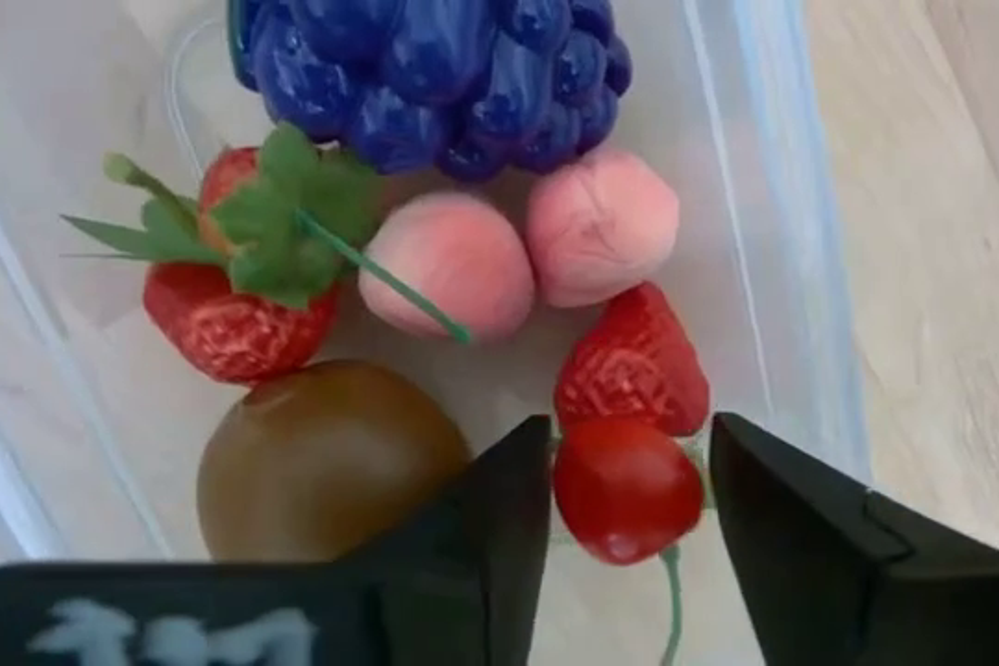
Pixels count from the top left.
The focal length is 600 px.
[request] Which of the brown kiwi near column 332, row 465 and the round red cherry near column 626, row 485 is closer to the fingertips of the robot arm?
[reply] The nearer one: the round red cherry.
